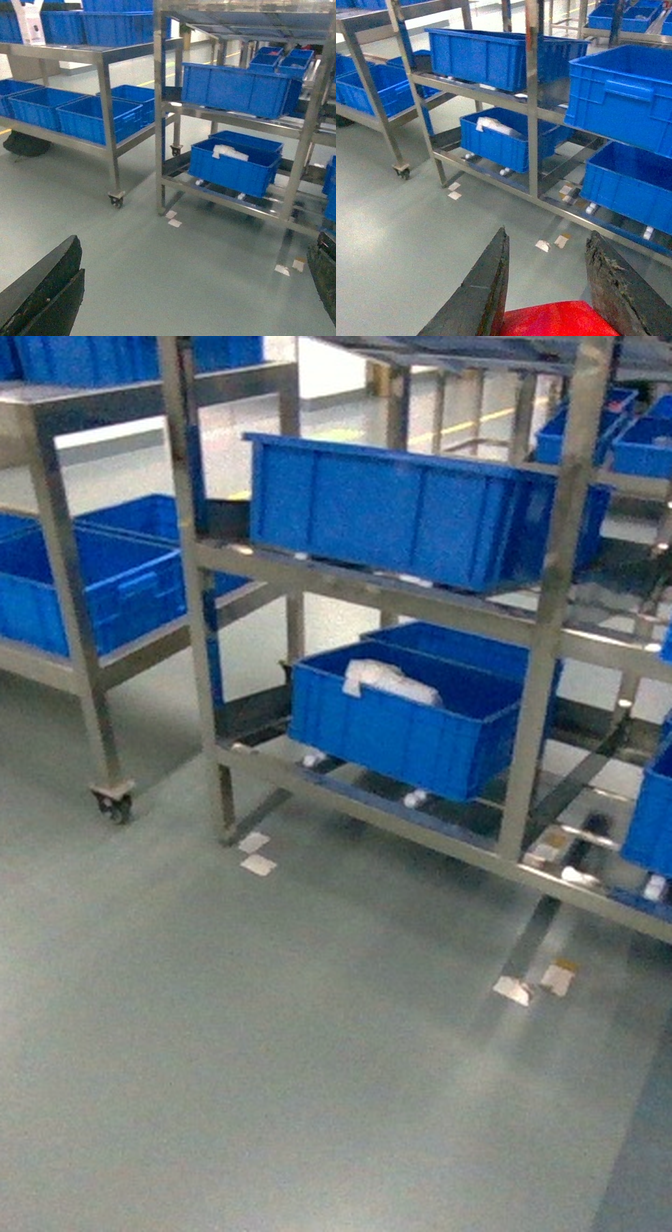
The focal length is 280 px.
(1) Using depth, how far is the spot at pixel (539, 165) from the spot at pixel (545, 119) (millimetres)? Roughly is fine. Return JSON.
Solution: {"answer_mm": 210}
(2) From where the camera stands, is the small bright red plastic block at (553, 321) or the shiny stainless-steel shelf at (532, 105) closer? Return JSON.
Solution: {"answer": "small bright red plastic block"}
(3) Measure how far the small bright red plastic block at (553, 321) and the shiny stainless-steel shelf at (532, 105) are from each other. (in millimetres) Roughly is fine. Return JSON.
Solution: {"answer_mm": 872}
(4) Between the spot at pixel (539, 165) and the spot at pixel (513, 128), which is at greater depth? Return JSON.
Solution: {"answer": "spot at pixel (513, 128)"}
